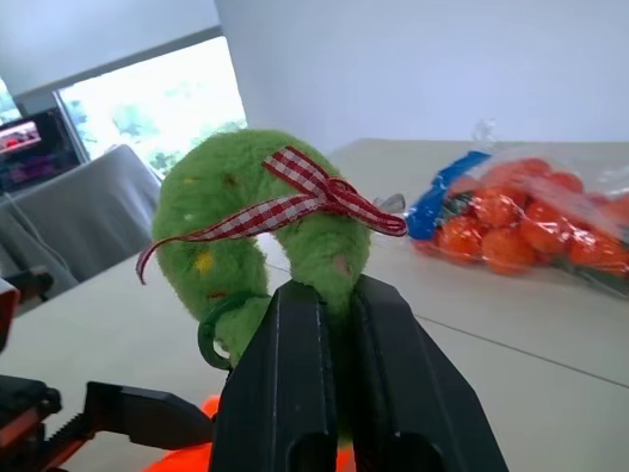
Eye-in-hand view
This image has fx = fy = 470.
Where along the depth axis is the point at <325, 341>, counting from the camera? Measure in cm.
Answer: 7.0 centimeters
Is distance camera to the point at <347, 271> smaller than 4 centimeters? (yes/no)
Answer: no
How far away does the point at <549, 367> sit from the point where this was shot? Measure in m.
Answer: 0.290 meters
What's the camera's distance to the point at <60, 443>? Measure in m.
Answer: 0.198 meters
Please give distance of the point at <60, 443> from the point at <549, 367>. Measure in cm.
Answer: 27.1 centimeters
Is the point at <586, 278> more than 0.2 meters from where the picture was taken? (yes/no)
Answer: yes
